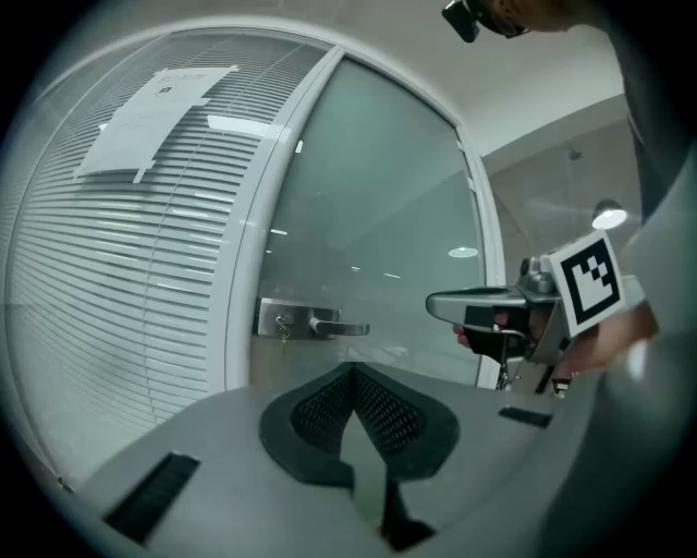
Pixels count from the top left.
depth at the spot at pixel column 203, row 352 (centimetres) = 23
